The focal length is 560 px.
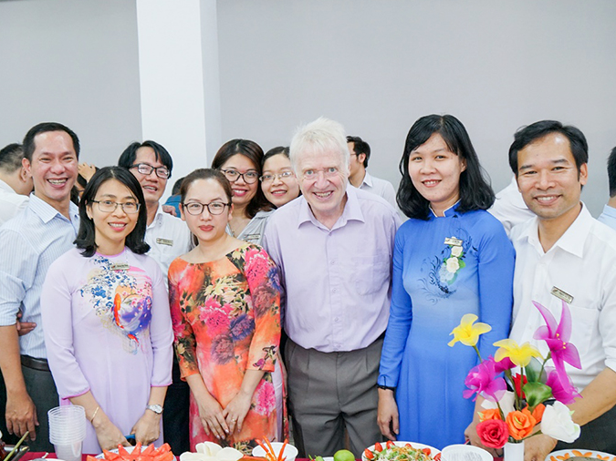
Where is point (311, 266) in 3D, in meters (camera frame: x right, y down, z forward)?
(0.01, 0.15, 2.38)

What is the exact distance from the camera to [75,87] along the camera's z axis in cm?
591

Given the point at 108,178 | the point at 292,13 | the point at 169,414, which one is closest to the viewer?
the point at 108,178

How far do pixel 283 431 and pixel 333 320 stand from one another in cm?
53

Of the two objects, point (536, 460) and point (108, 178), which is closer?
point (536, 460)

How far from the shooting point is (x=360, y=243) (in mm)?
2385

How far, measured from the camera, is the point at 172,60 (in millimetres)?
3352

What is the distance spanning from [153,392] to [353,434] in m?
0.89

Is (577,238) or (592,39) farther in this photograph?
(592,39)

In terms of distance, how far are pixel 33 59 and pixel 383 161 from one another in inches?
155

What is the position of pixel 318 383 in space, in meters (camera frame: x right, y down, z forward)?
(0.04, 0.66, 2.39)

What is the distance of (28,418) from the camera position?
229 centimetres

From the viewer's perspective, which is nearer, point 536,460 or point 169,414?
point 536,460

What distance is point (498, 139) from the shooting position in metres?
5.89

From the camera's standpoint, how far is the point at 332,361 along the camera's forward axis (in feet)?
7.81

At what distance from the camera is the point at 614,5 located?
5.75 m

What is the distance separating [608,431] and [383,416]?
787 mm

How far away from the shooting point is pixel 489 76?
582 cm

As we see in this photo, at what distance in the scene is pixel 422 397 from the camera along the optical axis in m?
2.18

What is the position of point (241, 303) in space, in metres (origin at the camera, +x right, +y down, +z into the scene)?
(-0.27, 0.29, 2.20)

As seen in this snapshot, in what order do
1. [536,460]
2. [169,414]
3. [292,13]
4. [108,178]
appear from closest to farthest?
1. [536,460]
2. [108,178]
3. [169,414]
4. [292,13]

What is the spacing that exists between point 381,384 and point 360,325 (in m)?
0.25

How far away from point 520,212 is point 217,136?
77.6 inches
